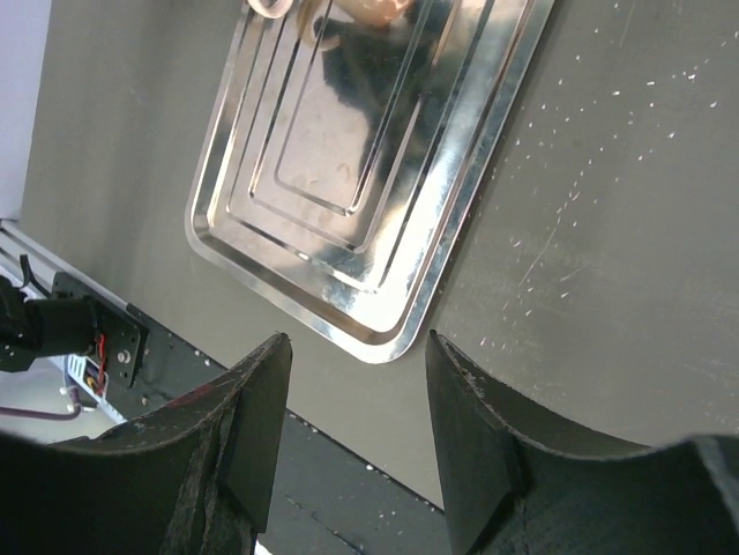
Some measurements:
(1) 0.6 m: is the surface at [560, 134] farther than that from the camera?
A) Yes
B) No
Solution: B
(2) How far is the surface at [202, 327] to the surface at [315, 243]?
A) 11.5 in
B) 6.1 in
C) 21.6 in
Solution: B
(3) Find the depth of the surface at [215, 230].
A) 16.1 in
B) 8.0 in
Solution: A
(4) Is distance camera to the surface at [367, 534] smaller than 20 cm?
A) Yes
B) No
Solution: B
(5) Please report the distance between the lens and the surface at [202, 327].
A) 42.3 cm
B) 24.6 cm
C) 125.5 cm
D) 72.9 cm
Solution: A
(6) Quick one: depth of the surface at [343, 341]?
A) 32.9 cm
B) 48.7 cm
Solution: A
